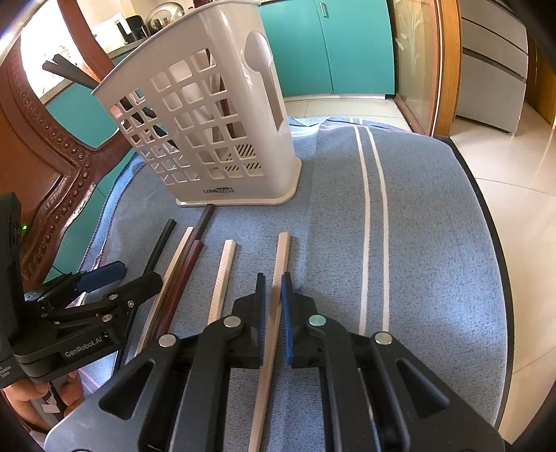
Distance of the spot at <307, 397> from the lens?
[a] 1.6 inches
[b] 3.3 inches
[b]
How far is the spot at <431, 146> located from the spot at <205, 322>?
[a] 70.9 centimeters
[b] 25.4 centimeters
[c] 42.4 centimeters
[b]
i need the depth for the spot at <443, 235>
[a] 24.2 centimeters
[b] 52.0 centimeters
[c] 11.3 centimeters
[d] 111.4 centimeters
[c]
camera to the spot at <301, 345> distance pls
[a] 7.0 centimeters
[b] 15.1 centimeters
[a]
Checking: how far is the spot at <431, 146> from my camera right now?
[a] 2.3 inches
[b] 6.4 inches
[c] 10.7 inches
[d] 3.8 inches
[b]
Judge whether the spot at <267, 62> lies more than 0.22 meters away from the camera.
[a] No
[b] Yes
[a]
